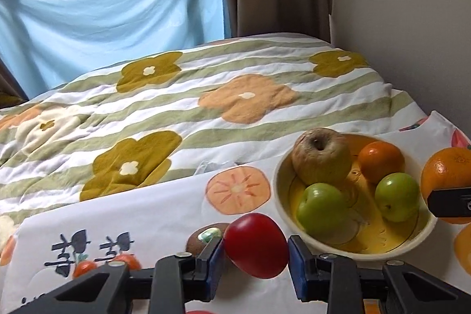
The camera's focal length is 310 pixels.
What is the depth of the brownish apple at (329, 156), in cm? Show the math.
True size ≈ 7.3 cm
Endpoints: (290, 156), (352, 157)
Apparent size = √((352 − 290)² + (157 − 156)²) = 62 px
Depth = focal length × true size / apparent size = 310 × 7.3 / 62 = 36.5 cm
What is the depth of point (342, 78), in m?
0.950
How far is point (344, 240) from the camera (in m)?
0.318
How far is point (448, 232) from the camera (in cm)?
31.5
